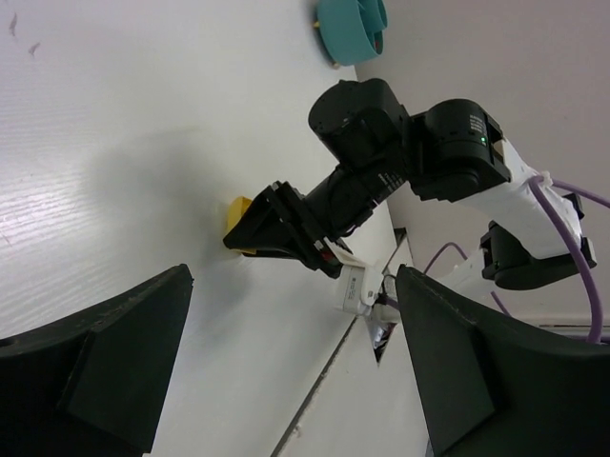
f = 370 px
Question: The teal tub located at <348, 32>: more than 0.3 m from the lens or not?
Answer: yes

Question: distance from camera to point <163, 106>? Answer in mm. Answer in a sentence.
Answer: Point <163, 106> appears at a camera distance of 372 mm.

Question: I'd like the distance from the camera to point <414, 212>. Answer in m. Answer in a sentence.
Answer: From the lens, point <414, 212> is about 1.034 m away.

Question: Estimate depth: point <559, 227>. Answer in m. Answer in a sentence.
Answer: Point <559, 227> appears at a camera distance of 0.372 m.

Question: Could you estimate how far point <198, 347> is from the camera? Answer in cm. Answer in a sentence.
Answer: Along the camera's viewing axis, point <198, 347> is 37.0 cm out.

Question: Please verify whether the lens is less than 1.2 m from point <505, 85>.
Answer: yes

